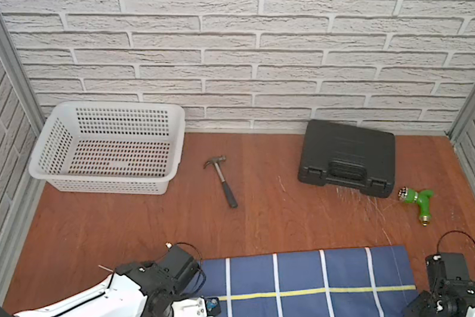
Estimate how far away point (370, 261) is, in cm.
96.2
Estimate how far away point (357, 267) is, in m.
0.955
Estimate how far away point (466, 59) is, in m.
1.083
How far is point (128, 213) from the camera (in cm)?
106.3
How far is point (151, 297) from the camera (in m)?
0.615
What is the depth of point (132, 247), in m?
1.000
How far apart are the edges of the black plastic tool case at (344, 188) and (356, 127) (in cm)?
21.2
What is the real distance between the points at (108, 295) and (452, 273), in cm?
54.7
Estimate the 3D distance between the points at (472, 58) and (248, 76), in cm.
56.2
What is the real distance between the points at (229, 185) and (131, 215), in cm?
25.7
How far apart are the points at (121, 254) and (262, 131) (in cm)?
53.7
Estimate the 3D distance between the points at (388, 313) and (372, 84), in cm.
58.7
